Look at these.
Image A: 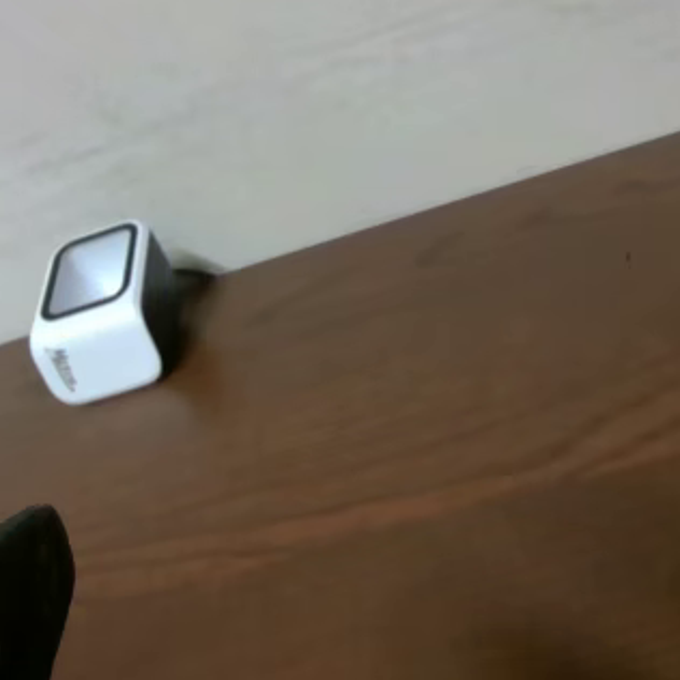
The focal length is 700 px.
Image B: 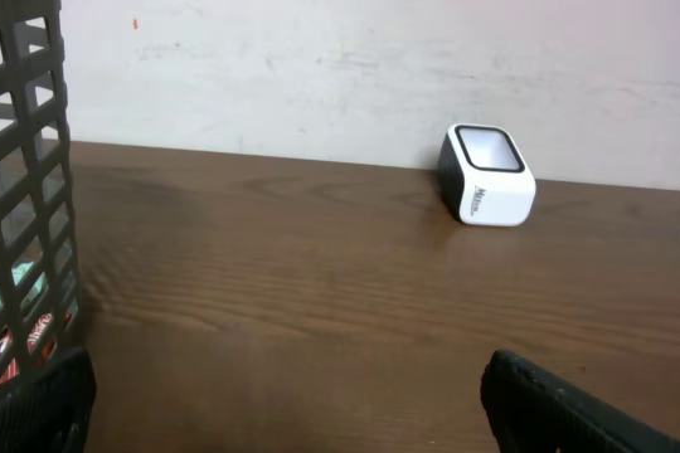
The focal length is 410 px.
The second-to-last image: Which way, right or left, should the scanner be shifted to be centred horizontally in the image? Right
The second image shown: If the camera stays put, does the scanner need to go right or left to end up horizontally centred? Left
